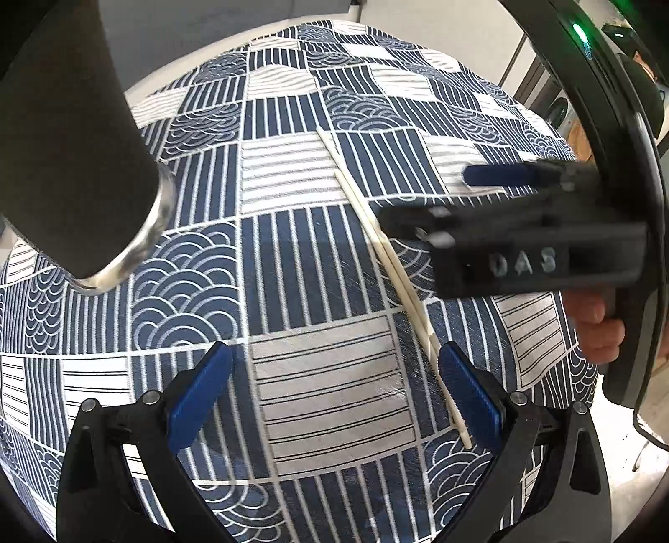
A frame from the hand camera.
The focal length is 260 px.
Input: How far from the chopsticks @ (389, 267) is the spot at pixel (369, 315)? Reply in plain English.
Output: Measured in 3D, the distance from the spot at pixel (369, 315) to the chopsticks @ (389, 267) is 3.1 cm.
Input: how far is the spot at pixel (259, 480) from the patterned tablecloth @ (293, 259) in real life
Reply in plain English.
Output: From the patterned tablecloth @ (293, 259) to the spot at pixel (259, 480) it is 12.0 cm.
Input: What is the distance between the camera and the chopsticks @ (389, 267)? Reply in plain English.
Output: The distance from the camera to the chopsticks @ (389, 267) comes out to 14.4 cm.
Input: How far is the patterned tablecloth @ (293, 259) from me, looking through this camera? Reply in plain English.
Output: The range from the camera to the patterned tablecloth @ (293, 259) is 14.0 cm.
